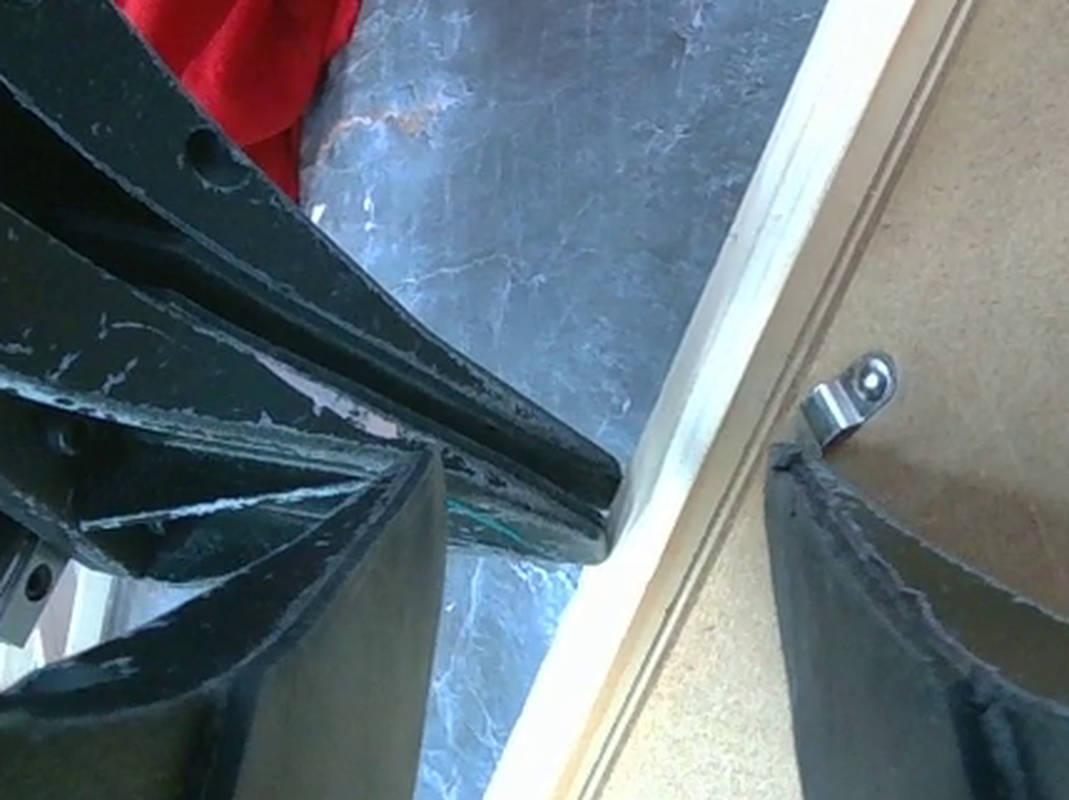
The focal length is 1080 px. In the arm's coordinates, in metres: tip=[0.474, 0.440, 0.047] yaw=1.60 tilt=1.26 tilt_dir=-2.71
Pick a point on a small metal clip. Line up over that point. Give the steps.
Small metal clip: pixel (850, 400)
Spot straight below the gripper: (691, 473)
Error right in the picture: about 0.023 m
Error up in the picture: about 0.008 m
Picture right, in the arm's axes = (cos(yaw), sin(yaw)) = (cos(1.60), sin(1.60)) = (-0.029, 1.000)
Picture up, in the arm's axes = (-sin(yaw), cos(yaw)) = (-1.000, -0.029)
Move = error right * picture right + error up * picture up = 0.023 * (-0.029, 1.000) + 0.008 * (-1.000, -0.029) = (-0.009, 0.023) m
New position = tip + move = (0.474, 0.440) + (-0.009, 0.023) = (0.465, 0.463) m
Length of the move = sqrt((-0.009)^2 + 0.023^2) = 0.025 m
Lined up already (within 0.02 m)? 0.025 >= 0.02, so no
